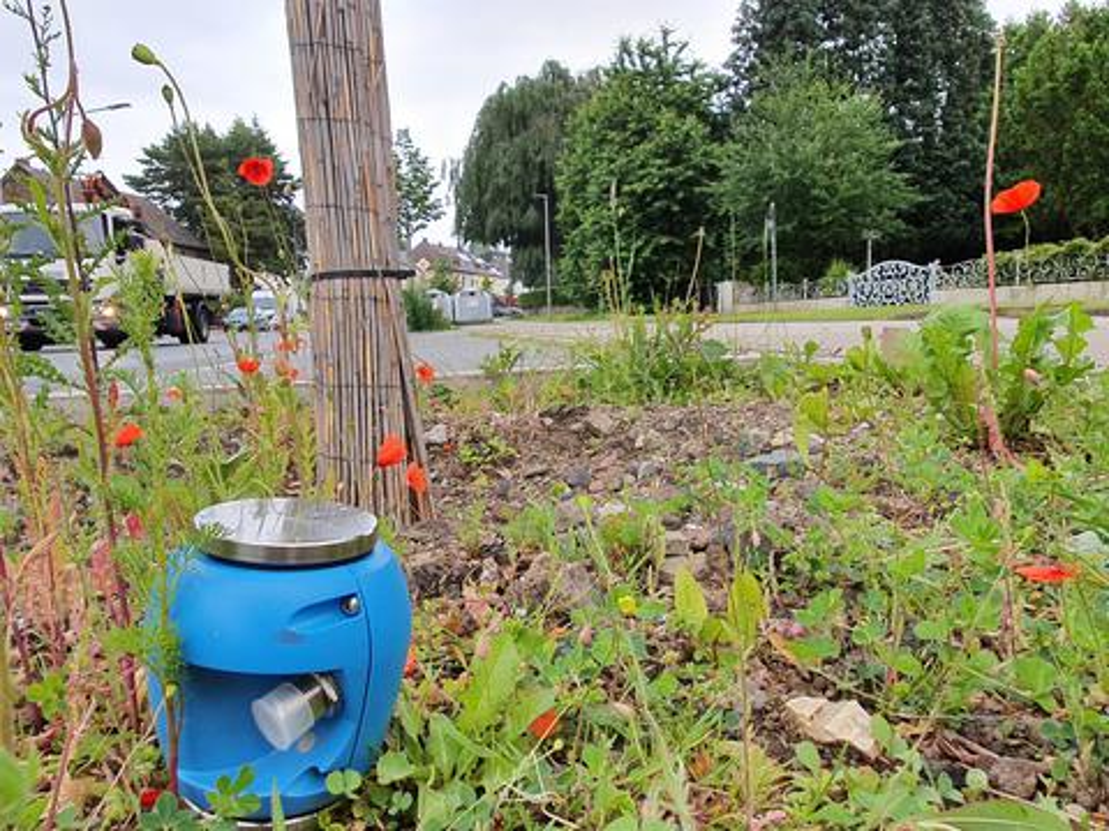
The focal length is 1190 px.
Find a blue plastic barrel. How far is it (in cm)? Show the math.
Position in the image: (285, 649)
Endpoints: (259, 818), (308, 502)
Size in the image = √((308 - 259)² + (818 - 502)²) = 320 px
Real size ≈ 22.9 cm
Distance from the camera = focal length · real size / size in the image = 1190 · 22.9 / 320 = 85.2 cm
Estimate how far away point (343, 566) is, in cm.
85.4
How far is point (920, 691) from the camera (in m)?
0.933
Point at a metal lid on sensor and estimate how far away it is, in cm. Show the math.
Position in the image: (287, 532)
Endpoints: (197, 527), (375, 534)
Size in the image = √((375 - 197)² + (534 - 527)²) = 178 px
Real size ≈ 12.8 cm
Distance from the camera = focal length · real size / size in the image = 1190 · 12.8 / 178 = 85.6 cm
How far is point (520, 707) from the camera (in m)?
0.893
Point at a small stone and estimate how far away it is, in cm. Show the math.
Position in the image: (832, 723)
Endpoints: (786, 702), (876, 742)
Size in the image = √((876 - 786)² + (742 - 702)²) = 98 px
Real size ≈ 7.5 cm
Distance from the camera = focal length · real size / size in the image = 1190 · 7.5 / 98 = 91.1 cm
